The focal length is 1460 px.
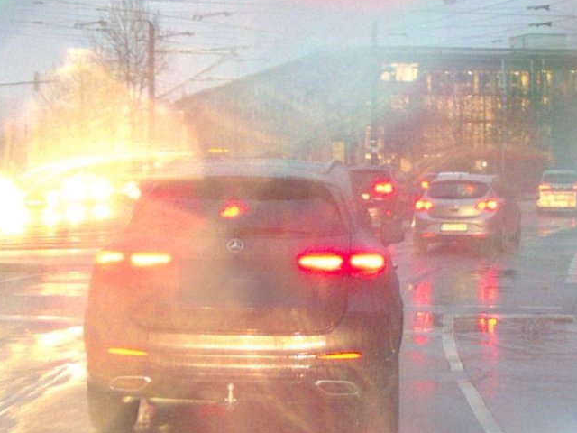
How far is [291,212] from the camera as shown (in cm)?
770

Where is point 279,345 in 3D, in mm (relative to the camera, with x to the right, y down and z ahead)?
(-47, 639, 7650)

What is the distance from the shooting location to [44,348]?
7585mm

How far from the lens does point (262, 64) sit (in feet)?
25.1

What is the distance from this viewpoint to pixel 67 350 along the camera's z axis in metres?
7.63

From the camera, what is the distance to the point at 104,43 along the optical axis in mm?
7696

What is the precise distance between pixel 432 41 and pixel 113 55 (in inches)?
67.1

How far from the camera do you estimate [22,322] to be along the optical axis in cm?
755

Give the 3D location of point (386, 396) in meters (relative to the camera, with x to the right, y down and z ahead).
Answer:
(0.51, 0.89, 7.60)

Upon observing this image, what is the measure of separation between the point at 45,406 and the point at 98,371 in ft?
1.19

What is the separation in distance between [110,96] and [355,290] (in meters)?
1.61

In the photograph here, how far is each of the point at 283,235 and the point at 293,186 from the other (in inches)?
10.3

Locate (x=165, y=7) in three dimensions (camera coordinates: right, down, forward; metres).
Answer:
(-0.65, -1.05, 7.63)

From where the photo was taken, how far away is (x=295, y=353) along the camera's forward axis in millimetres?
7613

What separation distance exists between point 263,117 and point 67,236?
1183mm

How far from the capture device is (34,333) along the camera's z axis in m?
7.62

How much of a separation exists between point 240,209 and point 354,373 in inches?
39.8

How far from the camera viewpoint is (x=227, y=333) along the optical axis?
7.63 meters
